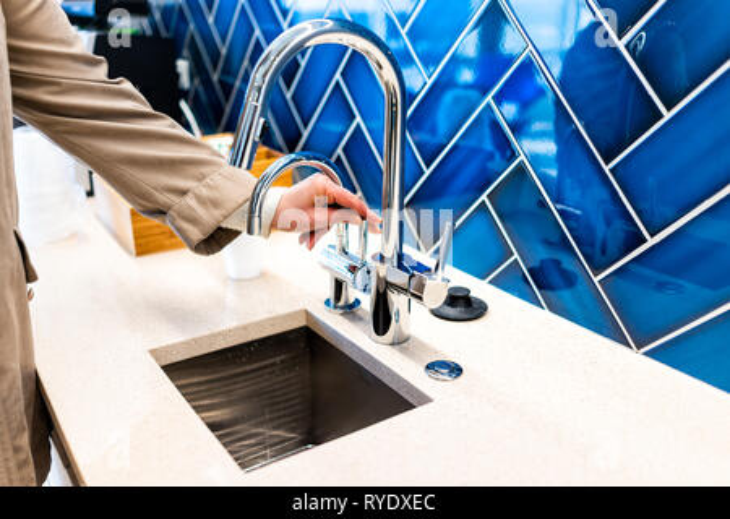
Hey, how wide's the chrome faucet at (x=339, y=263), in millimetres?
197
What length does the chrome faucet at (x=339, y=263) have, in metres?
0.401
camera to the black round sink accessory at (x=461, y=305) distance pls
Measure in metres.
1.372
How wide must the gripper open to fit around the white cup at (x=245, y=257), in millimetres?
71
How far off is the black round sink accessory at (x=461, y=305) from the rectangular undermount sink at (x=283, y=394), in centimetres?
27.8
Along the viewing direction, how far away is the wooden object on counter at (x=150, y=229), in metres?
1.579
